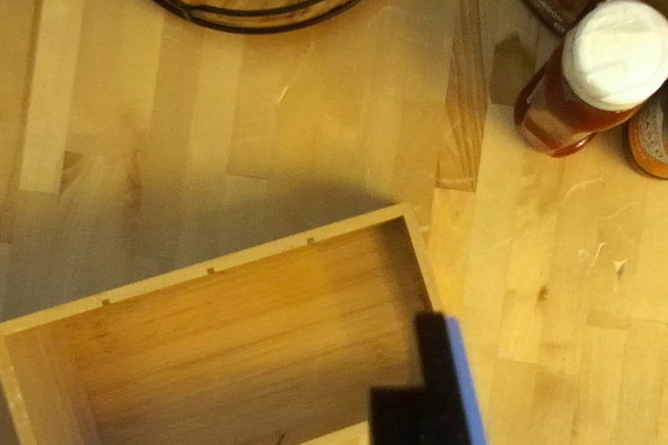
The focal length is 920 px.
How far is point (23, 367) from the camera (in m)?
0.521
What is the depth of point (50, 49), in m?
0.626
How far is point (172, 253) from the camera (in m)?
0.623
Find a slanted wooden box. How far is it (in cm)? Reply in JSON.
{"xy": [184, 378], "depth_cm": 61.4}
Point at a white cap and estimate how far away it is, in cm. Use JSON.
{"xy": [619, 42], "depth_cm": 46.5}
